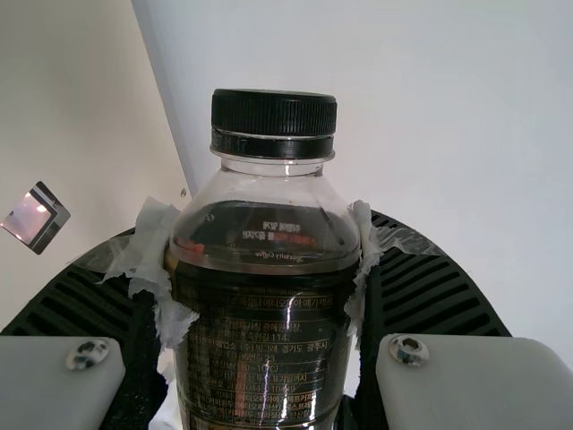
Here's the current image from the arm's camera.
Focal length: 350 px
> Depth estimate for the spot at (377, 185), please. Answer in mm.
533
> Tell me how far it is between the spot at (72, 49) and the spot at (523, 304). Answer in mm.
794
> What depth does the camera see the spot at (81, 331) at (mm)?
77
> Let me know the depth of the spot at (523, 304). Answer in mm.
651
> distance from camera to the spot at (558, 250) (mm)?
536
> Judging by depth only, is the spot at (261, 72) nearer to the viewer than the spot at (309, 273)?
Nope
